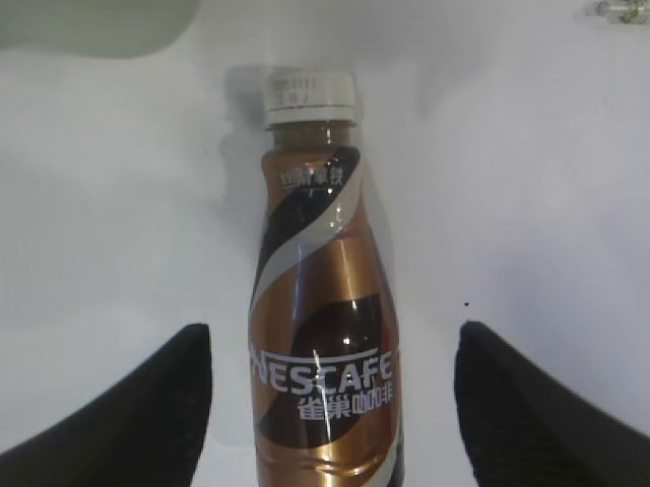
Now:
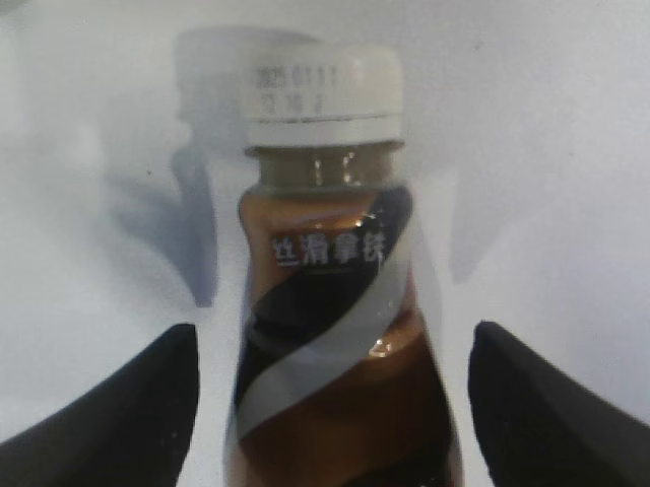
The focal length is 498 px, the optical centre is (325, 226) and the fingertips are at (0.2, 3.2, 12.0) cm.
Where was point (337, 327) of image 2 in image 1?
[316, 222]
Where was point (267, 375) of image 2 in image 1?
[275, 255]
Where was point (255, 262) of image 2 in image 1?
[270, 191]
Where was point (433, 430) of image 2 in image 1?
[373, 287]
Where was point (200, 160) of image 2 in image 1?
[237, 145]
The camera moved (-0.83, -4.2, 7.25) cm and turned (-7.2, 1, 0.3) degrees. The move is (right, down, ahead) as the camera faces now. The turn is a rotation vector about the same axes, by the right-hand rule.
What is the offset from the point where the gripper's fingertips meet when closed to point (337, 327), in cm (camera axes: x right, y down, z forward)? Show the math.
Same point in image 1: (316, 222)
Lens distortion: small
With the camera's turn undone = (316, 222) rotated by (7.2, -1, -0.3) degrees = (307, 159)
Shift in y = 159 − 327 = -168 px
Pixels from centre = 159 − 226 = -67 px
Depth = (focal length × move down − pixels from centre × move ahead) ÷ shift = (498 × (-4.2) − (-67) × 7.25) ÷ (-168) = (-2091.6 − (-485.75)) ÷ (-168) = -1605.85 ÷ (-168) = 9.6 cm
Right of the camera = (x − centre x) × depth ÷ focal length = (337 − 325) × 9.6 ÷ 498 = 0.2 cm
Down from the camera = (y − centre y) × depth ÷ focal length = (327 − 226) × 9.6 ÷ 498 = 1.9 cm
Offset = (right, down, depth) − fingertips = (0.2, 1.9, 9.6) − (0.2, 3.2, 12.0) = (0.0, -1.3, -2.4) cm
Is that point where the fingertips would close? no
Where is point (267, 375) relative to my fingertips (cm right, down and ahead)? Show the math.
Same point in image 1: (275, 255)
Lens distortion: small
With the camera's turn undone = (275, 255) rotated by (7.2, -1, -0.3) degrees = (266, 193)
Shift in y = 193 − 375 = -182 px
Pixels from centre = 193 − 226 = -33 px
Depth = (focal length × move down − pixels from centre × move ahead) ÷ shift = (498 × (-4.2) − (-33) × 7.25) ÷ (-182) = (-2091.6 − (-239.25)) ÷ (-182) = -1852.35 ÷ (-182) = 10.2 cm
Right of the camera = (x − centre x) × depth ÷ focal length = (267 − 325) × 10.2 ÷ 498 = -1.2 cm
Down from the camera = (y − centre y) × depth ÷ focal length = (375 − 226) × 10.2 ÷ 498 = 3.1 cm
Offset = (right, down, depth) − fingertips = (-1.2, 3.1, 10.2) − (0.2, 3.2, 12.0) = (-1.4, -0.1, -1.8) cm
Is that point where the fingertips would close? yes
